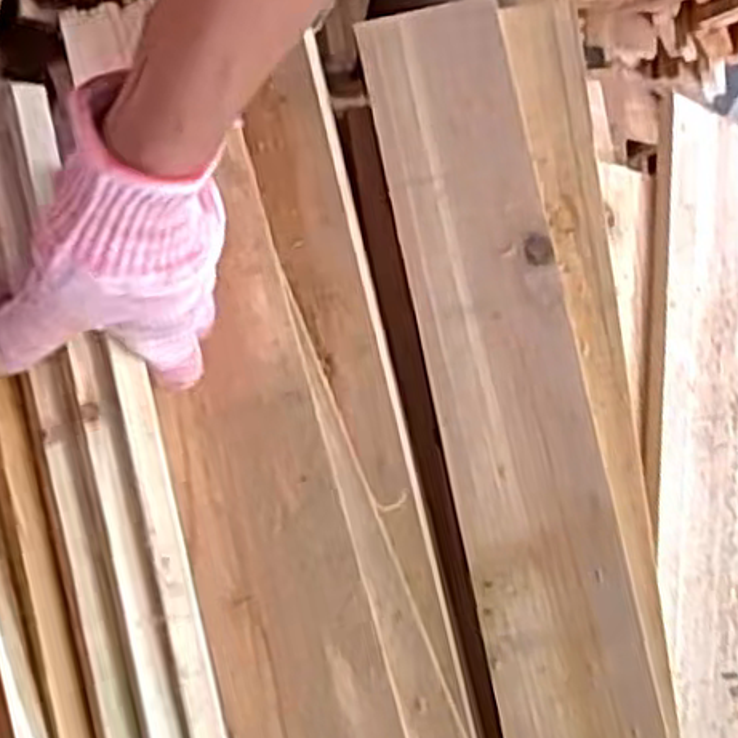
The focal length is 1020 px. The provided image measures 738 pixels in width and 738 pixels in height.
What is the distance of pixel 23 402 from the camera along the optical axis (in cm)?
49.8

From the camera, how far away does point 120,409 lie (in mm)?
481

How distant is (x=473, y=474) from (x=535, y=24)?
0.263m

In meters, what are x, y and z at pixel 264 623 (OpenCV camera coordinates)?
(-0.051, 0.127, 0.510)

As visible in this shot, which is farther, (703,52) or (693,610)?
(703,52)

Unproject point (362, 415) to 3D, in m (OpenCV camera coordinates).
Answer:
(-0.003, 0.026, 0.558)

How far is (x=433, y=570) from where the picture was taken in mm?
541

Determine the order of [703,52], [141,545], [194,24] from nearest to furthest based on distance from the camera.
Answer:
1. [194,24]
2. [141,545]
3. [703,52]

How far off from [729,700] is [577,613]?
0.136 m

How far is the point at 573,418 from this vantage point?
53.7 centimetres

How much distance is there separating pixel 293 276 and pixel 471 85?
0.145 metres

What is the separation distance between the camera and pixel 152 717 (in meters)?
0.451

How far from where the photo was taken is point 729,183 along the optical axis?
659 millimetres

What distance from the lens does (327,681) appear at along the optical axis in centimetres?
50.1

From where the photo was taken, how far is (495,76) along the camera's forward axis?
570 millimetres

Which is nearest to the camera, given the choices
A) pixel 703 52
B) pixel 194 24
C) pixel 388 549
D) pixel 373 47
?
pixel 194 24

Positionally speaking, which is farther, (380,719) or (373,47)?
(373,47)

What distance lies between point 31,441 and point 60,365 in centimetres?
3.7

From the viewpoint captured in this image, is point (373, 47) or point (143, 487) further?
point (373, 47)

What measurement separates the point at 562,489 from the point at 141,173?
26.2 centimetres

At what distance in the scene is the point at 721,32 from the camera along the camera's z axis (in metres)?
1.141

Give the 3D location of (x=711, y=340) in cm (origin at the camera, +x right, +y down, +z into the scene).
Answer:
(21.4, -1.8, 62.0)

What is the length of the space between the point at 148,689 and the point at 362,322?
223 mm
